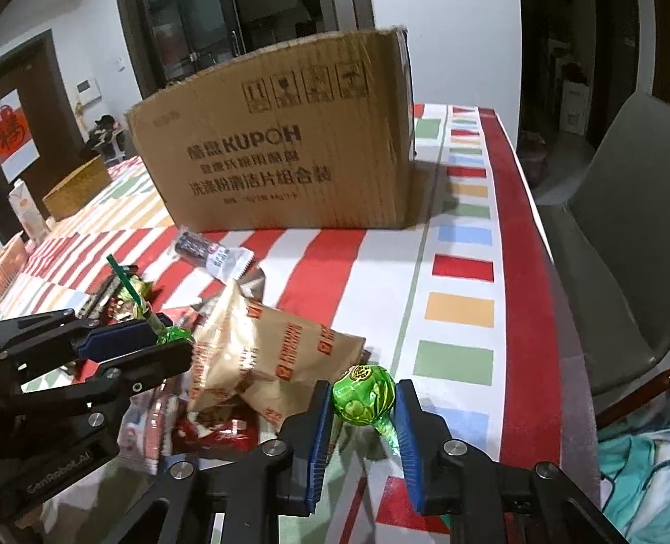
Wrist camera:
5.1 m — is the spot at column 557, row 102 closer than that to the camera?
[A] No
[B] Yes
[B]
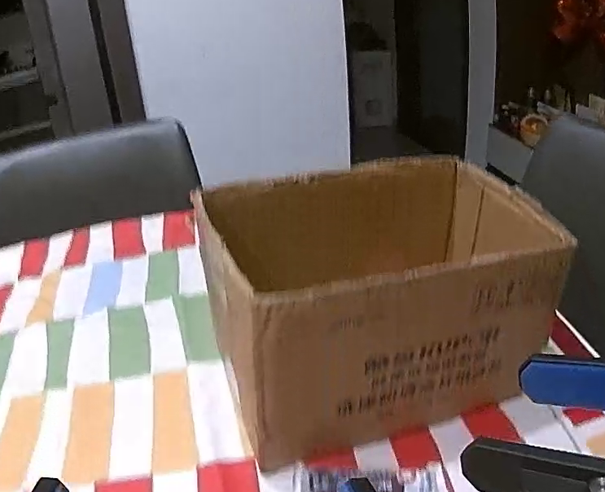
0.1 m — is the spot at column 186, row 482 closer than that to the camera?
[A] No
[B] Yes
[A]
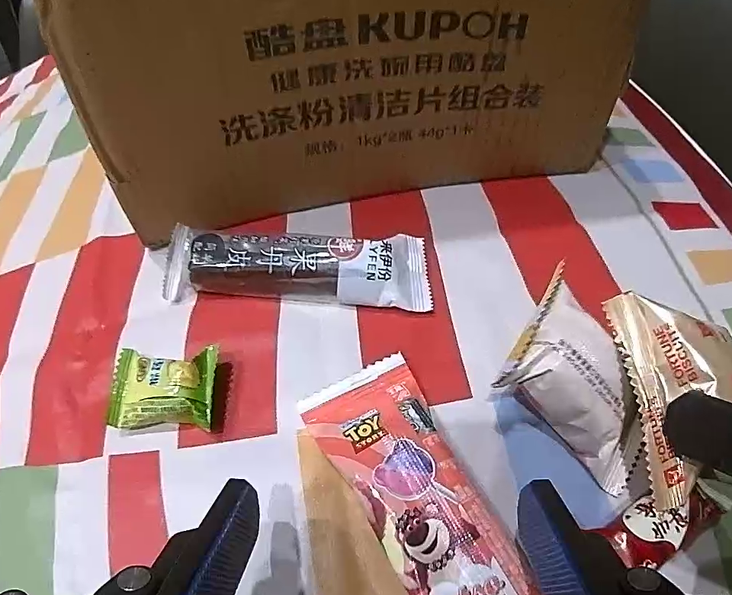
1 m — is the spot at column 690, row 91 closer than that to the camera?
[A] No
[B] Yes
[B]
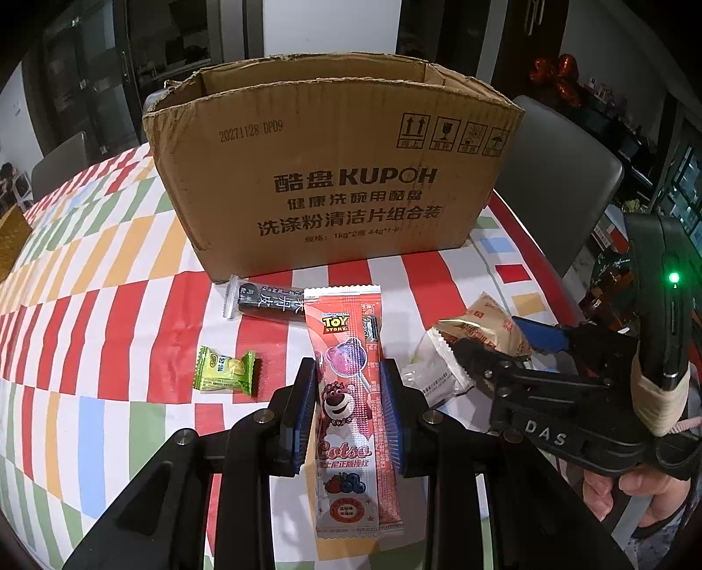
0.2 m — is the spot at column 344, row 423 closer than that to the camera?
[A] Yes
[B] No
[A]
